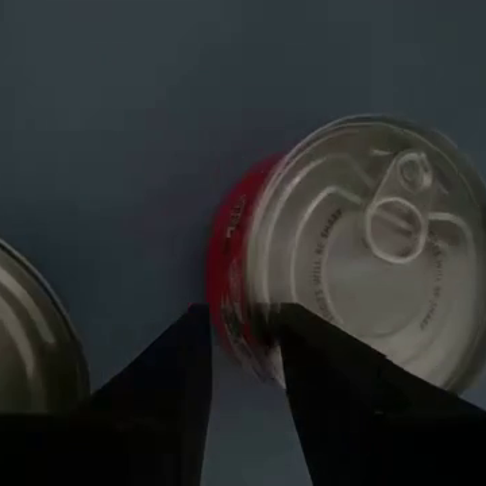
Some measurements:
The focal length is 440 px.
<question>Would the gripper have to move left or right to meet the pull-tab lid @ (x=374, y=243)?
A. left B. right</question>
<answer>B. right</answer>
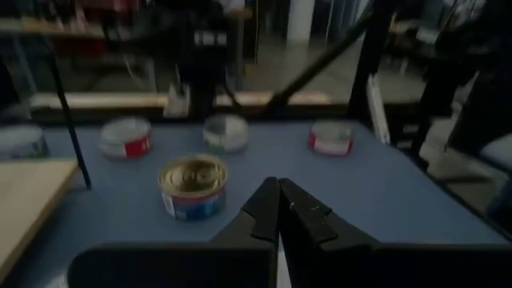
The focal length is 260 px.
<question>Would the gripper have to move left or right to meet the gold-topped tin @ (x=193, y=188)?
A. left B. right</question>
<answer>A. left</answer>
